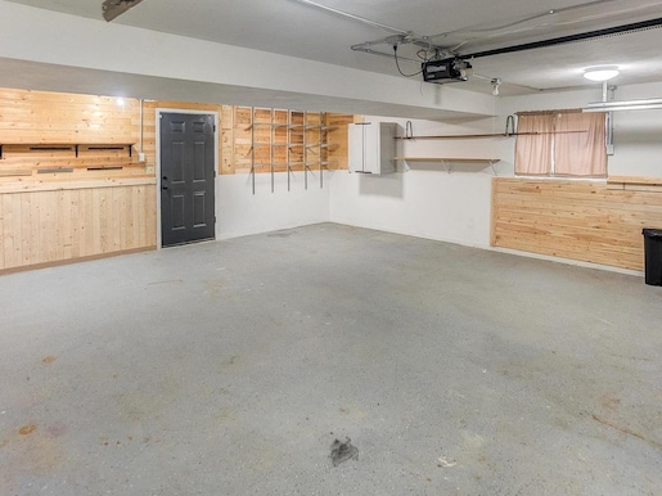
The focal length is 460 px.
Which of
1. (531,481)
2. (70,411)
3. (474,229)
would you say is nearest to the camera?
(531,481)

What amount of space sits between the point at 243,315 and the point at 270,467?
209cm

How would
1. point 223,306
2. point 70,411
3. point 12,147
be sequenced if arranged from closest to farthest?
point 70,411 → point 223,306 → point 12,147

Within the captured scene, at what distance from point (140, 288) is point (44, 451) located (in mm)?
2821

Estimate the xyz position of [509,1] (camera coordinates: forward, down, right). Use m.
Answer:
(2.64, -1.42, 1.03)

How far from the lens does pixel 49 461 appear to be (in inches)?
84.9

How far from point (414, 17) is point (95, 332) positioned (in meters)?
3.34

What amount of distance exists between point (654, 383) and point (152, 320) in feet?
12.3

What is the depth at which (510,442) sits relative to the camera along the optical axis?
91.8 inches

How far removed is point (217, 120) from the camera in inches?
291

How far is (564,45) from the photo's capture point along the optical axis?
11.9 feet

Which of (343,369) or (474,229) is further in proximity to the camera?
(474,229)

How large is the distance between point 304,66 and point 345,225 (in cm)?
514

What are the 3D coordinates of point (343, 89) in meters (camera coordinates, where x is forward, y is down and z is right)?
(4.42, -1.53, 0.12)

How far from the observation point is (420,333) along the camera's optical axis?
373 centimetres

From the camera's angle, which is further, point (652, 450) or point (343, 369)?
point (343, 369)

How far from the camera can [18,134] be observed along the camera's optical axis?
5.38 metres

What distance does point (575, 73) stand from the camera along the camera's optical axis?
488 cm

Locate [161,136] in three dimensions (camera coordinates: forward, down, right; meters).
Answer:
(6.72, -1.63, -2.49)

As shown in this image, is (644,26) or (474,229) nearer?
(644,26)

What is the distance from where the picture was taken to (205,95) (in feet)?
14.1

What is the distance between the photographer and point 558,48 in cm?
371

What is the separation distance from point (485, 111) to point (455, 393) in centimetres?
480
